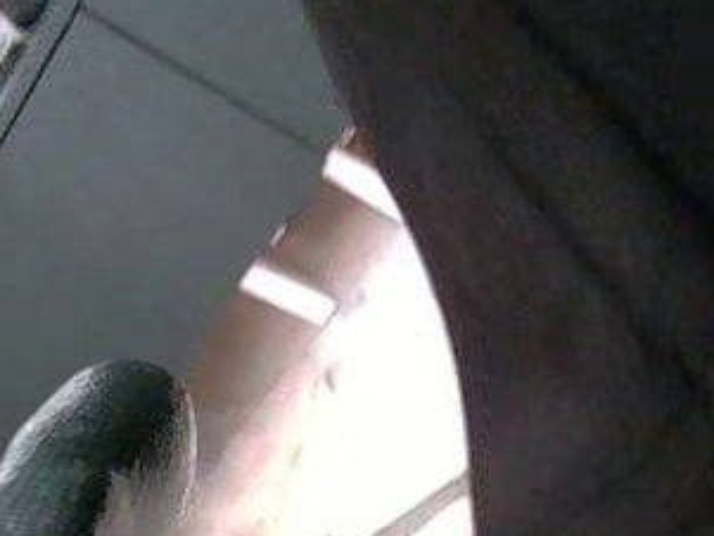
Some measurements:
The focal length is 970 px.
| depth at pixel (43, 100) | 99.5 cm |
| direct distance pixel (77, 385)–pixel (319, 304) | 125.8 cm |
| pixel (627, 143) distance to camera | 8.3 cm |
